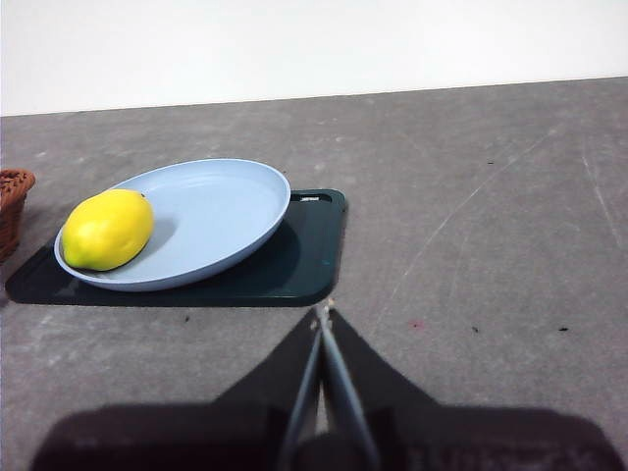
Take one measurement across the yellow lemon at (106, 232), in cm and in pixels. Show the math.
True span ≈ 5.9 cm
Edges: (91, 197), (122, 265)
Span in the image = √((122 - 91)² + (265 - 197)²) = 75 px
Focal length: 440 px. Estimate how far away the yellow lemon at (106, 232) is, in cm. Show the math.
Depth = focal length · true span / span in the image = 440 · 5.9 / 75 = 34.6 cm
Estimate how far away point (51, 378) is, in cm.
28.1
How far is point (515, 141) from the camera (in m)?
0.515
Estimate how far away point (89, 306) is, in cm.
33.6
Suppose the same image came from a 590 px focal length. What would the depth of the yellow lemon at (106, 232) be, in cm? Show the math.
Depth = focal length · true span / span in the image = 590 · 5.9 / 75 = 46.4 cm
